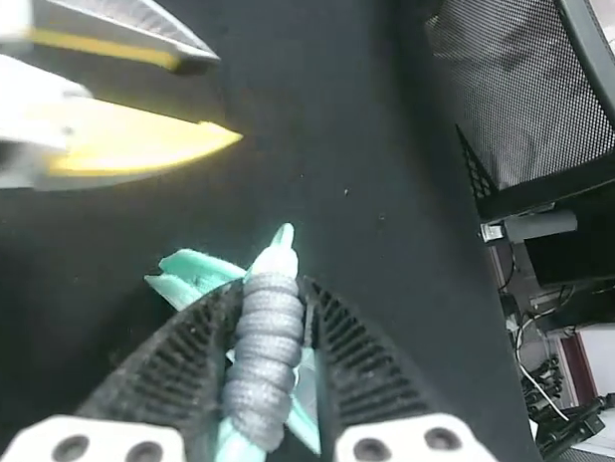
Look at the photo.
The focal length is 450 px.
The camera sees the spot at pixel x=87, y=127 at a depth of 12cm.
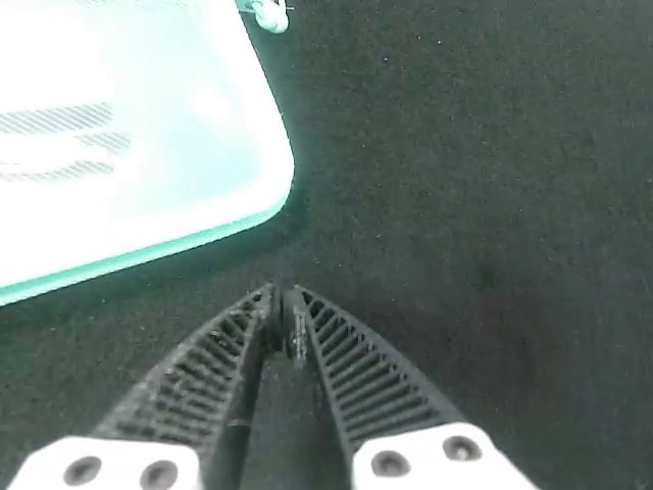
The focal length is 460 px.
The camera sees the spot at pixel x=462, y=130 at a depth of 22cm.
